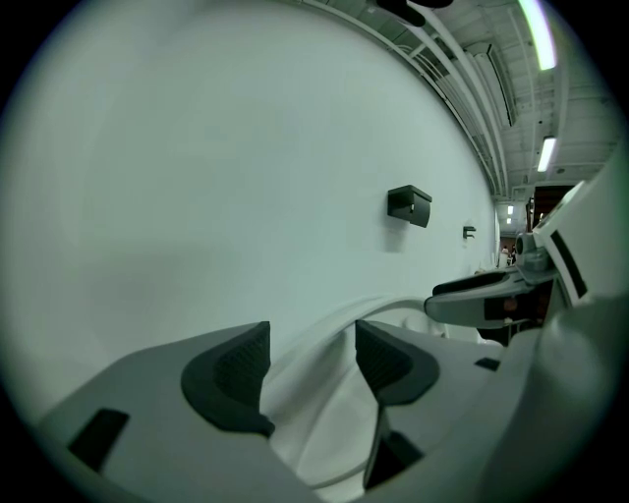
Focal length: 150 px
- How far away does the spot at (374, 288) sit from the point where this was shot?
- About 53.1 cm
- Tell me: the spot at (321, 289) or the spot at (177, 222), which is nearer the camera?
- The spot at (177, 222)
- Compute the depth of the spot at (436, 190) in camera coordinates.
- About 70.8 cm
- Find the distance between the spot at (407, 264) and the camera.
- About 60.8 cm
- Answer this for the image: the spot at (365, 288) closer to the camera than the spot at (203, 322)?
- No
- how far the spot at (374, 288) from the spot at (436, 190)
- About 74.8 cm
